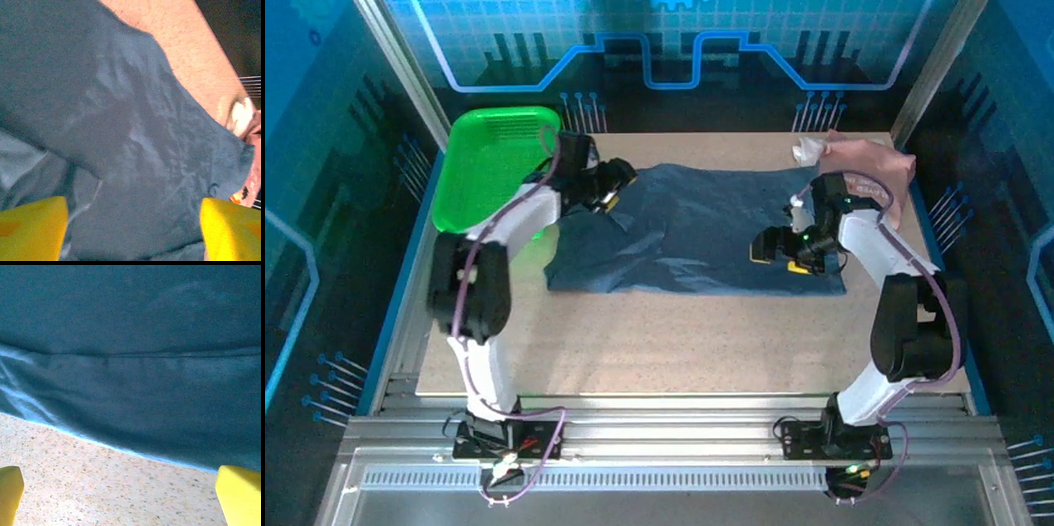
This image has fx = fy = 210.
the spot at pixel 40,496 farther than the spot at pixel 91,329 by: 85 mm.
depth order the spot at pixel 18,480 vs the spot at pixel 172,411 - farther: The spot at pixel 172,411.
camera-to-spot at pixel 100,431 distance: 194 mm.
